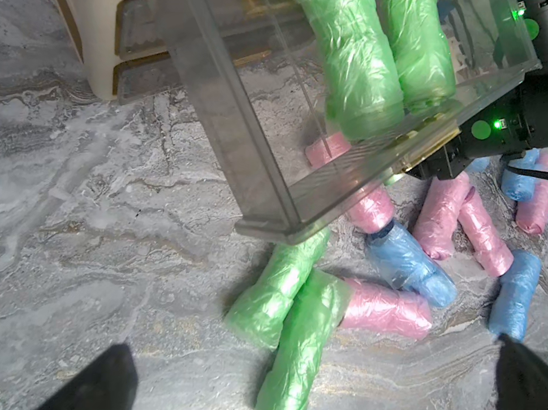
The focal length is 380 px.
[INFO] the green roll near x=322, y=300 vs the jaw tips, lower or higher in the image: higher
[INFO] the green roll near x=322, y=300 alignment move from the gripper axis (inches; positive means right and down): [0.1, 6.5]
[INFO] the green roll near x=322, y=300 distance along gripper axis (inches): 6.8
